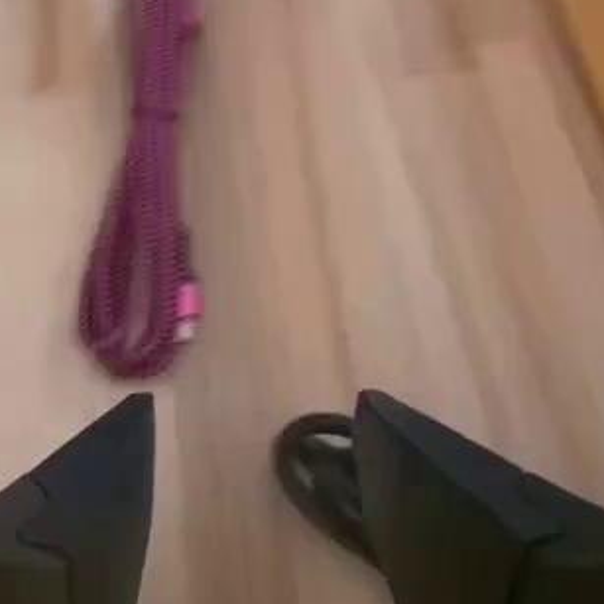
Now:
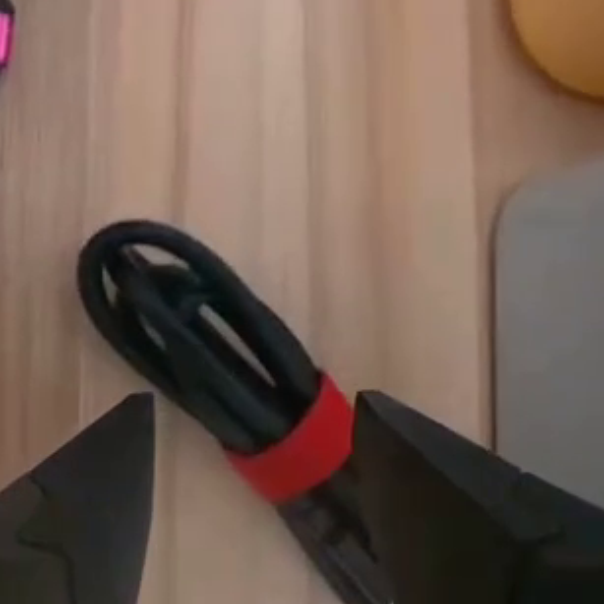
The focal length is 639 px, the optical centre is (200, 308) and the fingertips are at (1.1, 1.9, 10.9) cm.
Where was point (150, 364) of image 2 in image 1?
[346, 536]
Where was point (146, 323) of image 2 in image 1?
[341, 502]
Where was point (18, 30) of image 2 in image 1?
[206, 291]
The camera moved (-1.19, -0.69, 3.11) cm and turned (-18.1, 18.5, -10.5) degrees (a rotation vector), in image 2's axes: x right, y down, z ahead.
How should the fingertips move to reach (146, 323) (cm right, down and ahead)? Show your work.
In image 1: (341, 502)
Lens distortion: small
Corrected for the turn = (341, 502) rotated by (18.1, -18.5, 10.5) degrees = (113, 295)
Disparity in x = 113 − 146 = -33 px
Pixels from centre = 113 − 200 = -87 px
Depth = (focal length × move right − pixels from centre × move ahead) / disparity = (639 × (-1.19) − (-87) × 3.11) / (-33) = (-760.41 − (-270.57)) / (-33) = -489.84 / (-33) = 14.8 cm
Right of the camera = (x − centre x) × depth / focal length = (146 − 200) × 14.8 / 639 = -1.3 cm
Down from the camera = (y − centre y) × depth / focal length = (323 − 308) × 14.8 / 639 = 0.3 cm
Offset = (right, down, depth) − fingertips = (-1.3, 0.3, 14.8) − (1.1, 1.9, 10.9) = (-2.4, -1.6, 3.9) cm
Between the fingers? no
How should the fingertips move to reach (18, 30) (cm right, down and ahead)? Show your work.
In image 1: (206, 291)
Lens distortion: small, but the point shifts too little to triangulate reliably
Estimated depth ≈ 14.7 cm
Right of the camera = (x − centre x) × depth / focal length = (18 − 200) × 14.7 / 639 = -4.2 cm
Down from the camera = (y − centre y) × depth / focal length = (30 − 308) × 14.7 / 639 = -6.4 cm
Offset = (right, down, depth) − fingertips = (-4.2, -6.4, 14.7) − (1.1, 1.9, 10.9) = (-5.3, -8.3, 3.8) cm
Between the fingers? no
